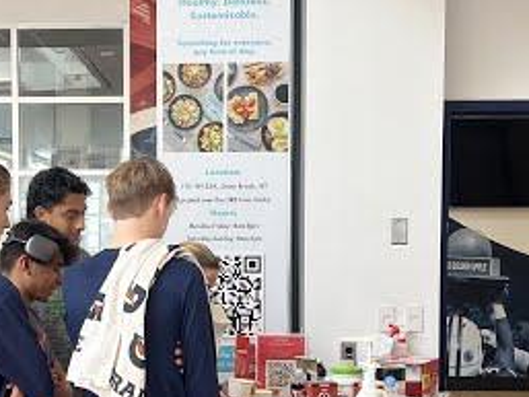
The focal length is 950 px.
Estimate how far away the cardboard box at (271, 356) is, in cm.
381.2
